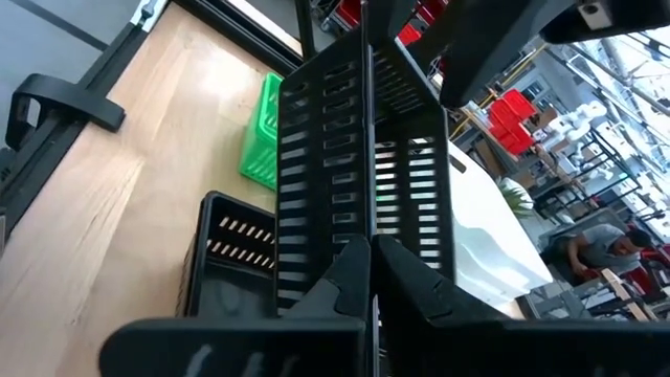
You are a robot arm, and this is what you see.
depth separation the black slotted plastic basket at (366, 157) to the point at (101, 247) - 8.5 cm
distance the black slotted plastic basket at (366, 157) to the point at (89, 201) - 19.6 cm
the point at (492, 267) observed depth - 33.6 cm
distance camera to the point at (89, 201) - 21.6 cm
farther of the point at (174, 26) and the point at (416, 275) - the point at (174, 26)
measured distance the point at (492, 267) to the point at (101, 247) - 32.9 cm
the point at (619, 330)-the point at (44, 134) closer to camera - the point at (619, 330)
